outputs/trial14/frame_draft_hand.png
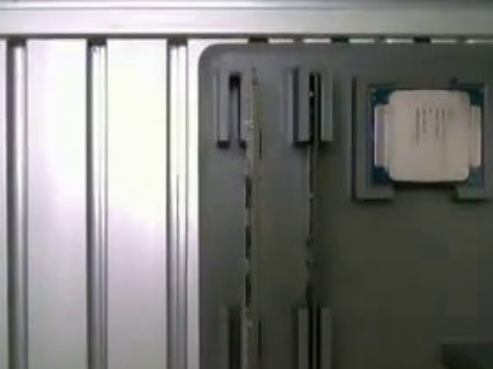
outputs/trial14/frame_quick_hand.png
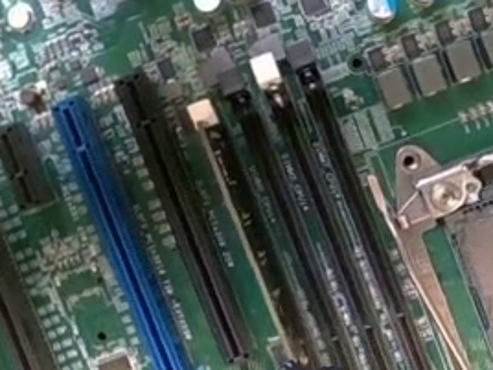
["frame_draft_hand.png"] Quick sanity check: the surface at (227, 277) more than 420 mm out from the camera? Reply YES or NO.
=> NO
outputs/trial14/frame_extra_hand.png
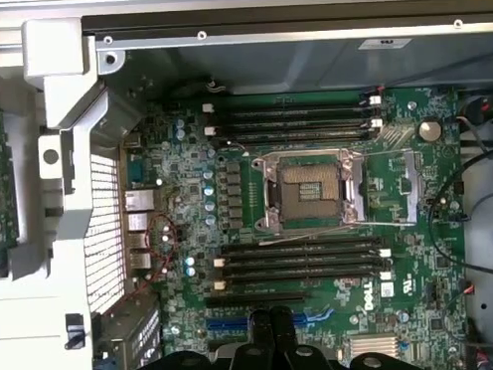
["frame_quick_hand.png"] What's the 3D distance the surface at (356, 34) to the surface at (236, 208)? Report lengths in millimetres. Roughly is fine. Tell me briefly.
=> approx 61 mm
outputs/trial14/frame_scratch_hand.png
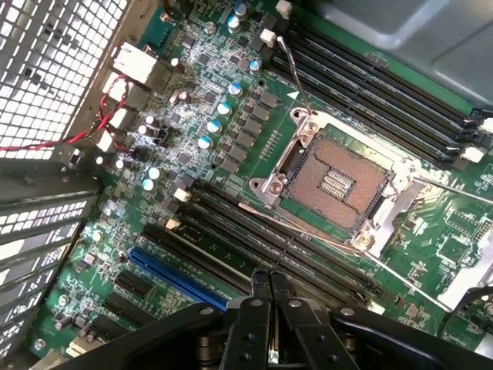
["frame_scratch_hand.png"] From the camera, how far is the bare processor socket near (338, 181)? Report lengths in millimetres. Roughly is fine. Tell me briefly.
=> About 207 mm.
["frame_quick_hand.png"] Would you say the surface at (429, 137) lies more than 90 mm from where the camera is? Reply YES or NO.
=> YES
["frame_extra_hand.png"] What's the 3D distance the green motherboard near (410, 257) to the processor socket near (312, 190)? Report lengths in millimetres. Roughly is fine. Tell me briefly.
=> Around 110 mm, point to point.
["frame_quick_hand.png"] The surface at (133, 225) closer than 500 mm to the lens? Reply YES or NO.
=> YES
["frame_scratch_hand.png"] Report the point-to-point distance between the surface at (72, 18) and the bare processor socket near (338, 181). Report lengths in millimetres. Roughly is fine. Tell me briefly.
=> Around 178 mm, point to point.
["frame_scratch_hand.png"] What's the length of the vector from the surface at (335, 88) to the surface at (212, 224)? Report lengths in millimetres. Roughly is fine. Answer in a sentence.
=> It's about 124 mm.
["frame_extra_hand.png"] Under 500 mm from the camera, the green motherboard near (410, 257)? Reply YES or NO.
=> YES
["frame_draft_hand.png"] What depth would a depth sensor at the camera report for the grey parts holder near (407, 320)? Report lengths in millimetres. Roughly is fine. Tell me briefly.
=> Roughly 334 mm.
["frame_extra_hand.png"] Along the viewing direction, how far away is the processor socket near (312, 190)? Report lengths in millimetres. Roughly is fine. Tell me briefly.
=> Looks like 357 mm.
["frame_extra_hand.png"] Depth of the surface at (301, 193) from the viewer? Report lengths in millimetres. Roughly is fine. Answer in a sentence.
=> The depth is 357 mm.
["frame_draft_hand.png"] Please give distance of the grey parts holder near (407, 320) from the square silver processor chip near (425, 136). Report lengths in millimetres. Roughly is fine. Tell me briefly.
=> Roughly 87 mm in a straight line.
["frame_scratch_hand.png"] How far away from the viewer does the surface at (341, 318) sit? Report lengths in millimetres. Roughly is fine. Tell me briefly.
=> Maybe 98 mm.
